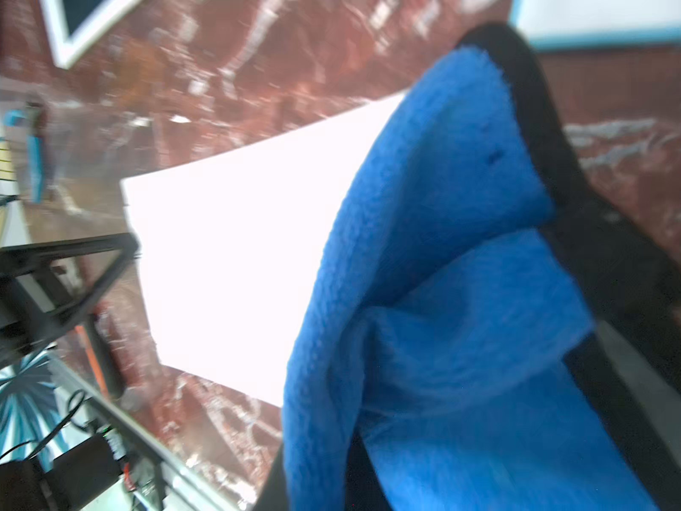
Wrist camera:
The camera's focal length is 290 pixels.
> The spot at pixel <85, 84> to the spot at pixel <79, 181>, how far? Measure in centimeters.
9.7
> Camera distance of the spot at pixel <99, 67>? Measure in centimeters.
22.0
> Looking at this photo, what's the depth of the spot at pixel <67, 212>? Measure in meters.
0.321
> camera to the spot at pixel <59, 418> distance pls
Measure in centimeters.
53.1
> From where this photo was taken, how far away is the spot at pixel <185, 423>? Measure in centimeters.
26.8
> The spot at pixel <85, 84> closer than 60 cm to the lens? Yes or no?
yes
